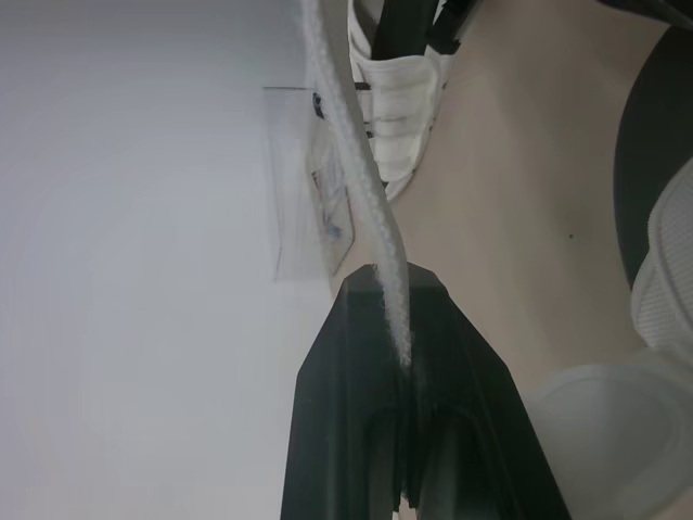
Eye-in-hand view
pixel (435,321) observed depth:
6.4 cm
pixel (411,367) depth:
6.1 cm
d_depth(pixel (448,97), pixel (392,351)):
26.2 cm
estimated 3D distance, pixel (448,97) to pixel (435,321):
29.9 cm
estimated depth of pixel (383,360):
6.1 cm
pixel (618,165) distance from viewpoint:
15.6 cm
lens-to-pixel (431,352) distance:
6.1 cm
